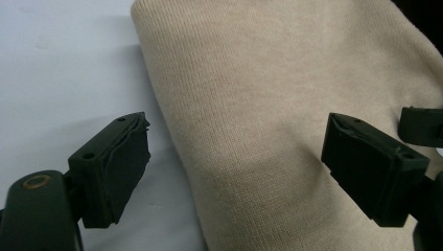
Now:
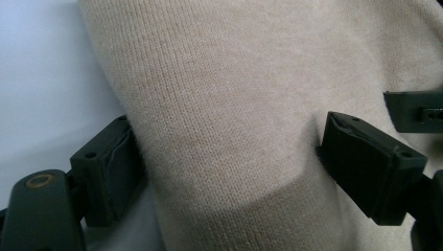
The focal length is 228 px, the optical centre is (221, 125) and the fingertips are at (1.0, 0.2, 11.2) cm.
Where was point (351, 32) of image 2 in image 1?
[360, 64]
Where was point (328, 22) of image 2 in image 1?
[337, 59]
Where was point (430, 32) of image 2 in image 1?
[424, 66]
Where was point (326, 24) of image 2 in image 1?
[335, 61]
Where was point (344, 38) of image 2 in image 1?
[351, 71]
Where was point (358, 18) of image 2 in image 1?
[366, 51]
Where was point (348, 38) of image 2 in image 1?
[356, 70]
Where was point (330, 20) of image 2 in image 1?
[339, 56]
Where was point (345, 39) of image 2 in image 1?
[352, 72]
